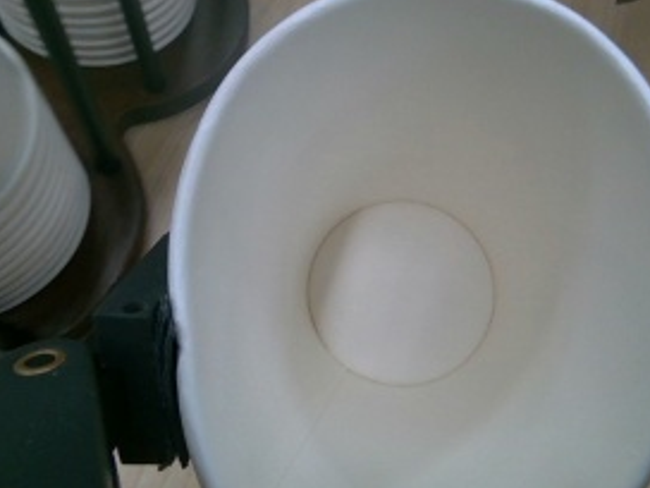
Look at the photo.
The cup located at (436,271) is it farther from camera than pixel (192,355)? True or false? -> true
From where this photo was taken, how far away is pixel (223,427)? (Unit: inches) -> Estimated at 3 inches.
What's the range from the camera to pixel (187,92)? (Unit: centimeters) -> Roughly 20 centimeters.
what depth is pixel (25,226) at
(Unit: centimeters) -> Pixel (25,226) sits about 14 centimeters away.
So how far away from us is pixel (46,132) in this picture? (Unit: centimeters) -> Around 14 centimeters.
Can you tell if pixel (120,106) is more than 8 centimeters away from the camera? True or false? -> true
